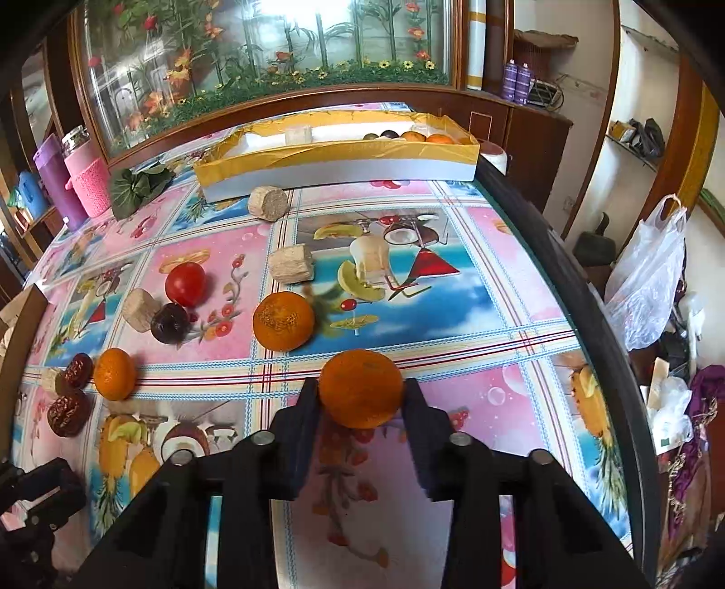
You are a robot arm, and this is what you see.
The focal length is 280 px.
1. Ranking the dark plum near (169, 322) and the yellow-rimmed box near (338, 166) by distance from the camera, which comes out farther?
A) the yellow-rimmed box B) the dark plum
A)
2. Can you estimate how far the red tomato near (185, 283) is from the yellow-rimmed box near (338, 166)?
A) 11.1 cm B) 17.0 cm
B)
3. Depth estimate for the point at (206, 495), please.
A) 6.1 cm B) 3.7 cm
A)
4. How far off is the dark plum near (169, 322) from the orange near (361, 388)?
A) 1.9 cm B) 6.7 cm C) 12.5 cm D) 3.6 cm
C)
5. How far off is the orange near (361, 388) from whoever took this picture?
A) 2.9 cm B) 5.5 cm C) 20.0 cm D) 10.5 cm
D)
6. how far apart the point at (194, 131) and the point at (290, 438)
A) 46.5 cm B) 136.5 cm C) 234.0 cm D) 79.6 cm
B)
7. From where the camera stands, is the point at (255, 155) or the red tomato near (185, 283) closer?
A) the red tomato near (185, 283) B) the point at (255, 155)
A)
